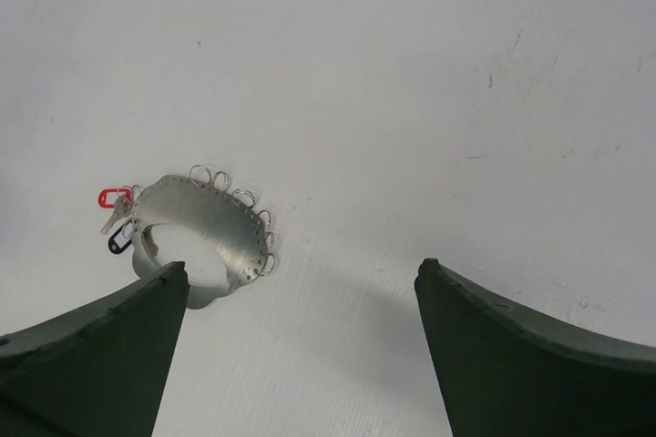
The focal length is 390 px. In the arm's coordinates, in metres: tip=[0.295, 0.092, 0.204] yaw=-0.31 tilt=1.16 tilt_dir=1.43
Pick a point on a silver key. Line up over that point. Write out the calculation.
Silver key: pixel (123, 204)
Spot straight below the gripper: (388, 295)
Gap right in the picture: about -0.294 m
Gap up in the picture: about 0.109 m
Picture right, in the arm's axes = (cos(yaw), sin(yaw)) = (cos(-0.31), sin(-0.31)) = (0.952, -0.305)
Picture up, in the arm's axes = (-sin(yaw), cos(yaw)) = (0.305, 0.952)
Move = gap right * picture right + gap up * picture up = -0.294 * (0.952, -0.305) + 0.109 * (0.305, 0.952) = (-0.247, 0.193) m
New position = tip + move = (0.295, 0.092) + (-0.247, 0.193) = (0.048, 0.285) m
Distance to move = sqrt((-0.247)^2 + 0.193^2) = 0.313 m
Lined up before moving (within 0.02 m)? 0.313 >= 0.02, so no
